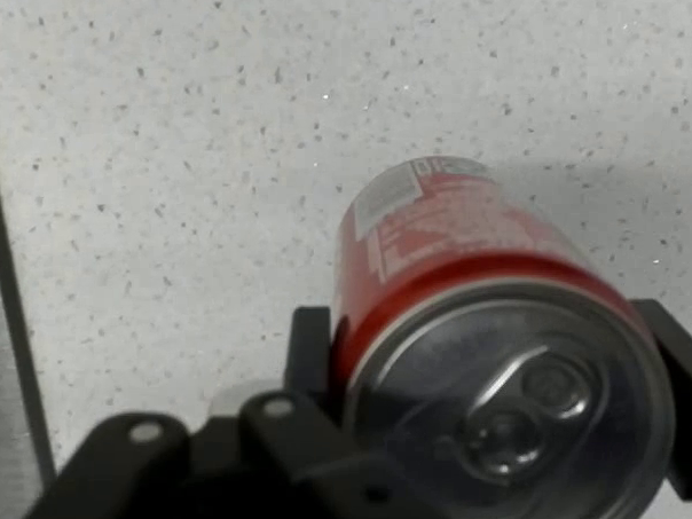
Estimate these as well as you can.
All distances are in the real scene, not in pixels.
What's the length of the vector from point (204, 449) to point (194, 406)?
Straight line: 23.8 centimetres.
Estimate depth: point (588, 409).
That's 14.7 centimetres.
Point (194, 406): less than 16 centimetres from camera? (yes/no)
No.
